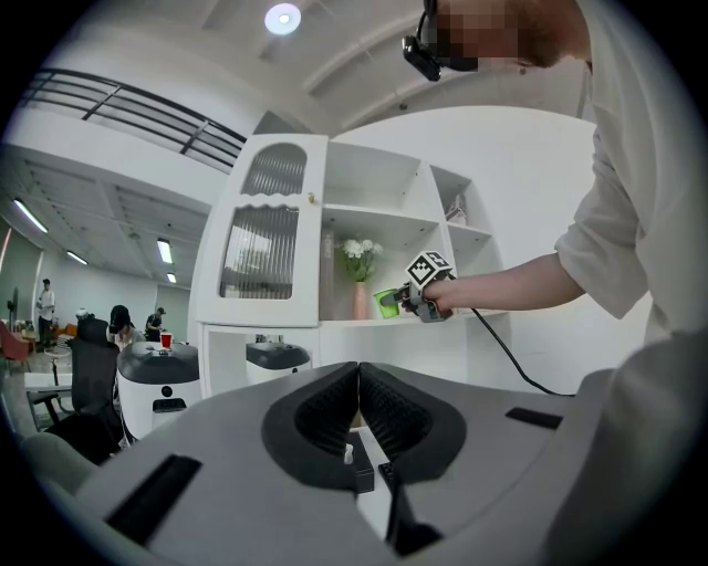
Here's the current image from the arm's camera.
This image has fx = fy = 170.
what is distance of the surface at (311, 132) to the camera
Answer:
roughly 275.2 cm
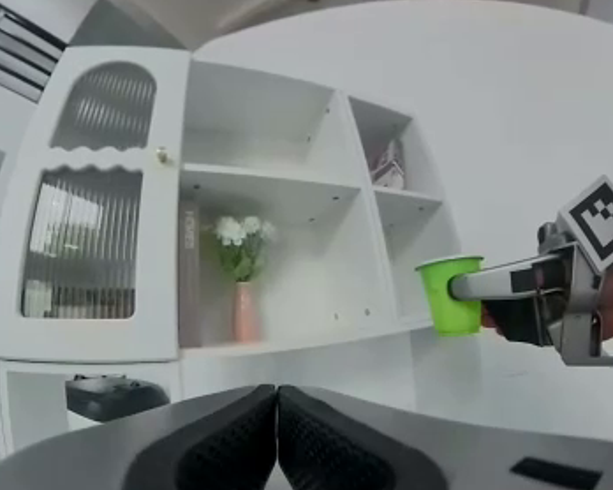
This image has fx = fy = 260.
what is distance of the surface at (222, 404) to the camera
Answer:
roughly 8.5 cm
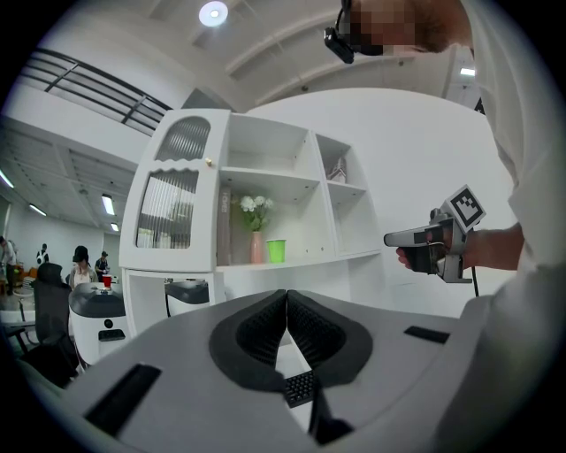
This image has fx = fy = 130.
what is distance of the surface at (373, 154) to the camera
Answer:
roughly 78.2 cm
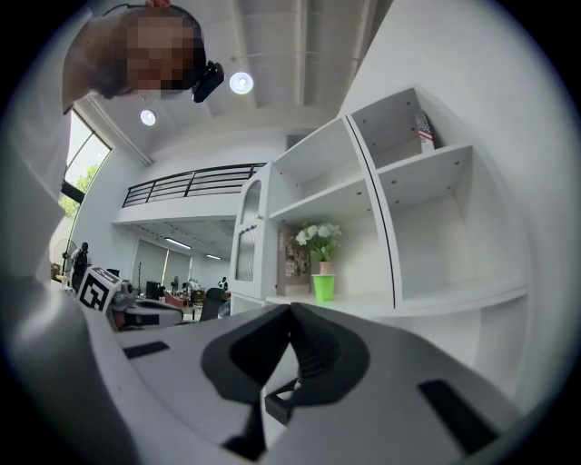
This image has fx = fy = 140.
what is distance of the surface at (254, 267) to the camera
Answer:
roughly 52.3 cm
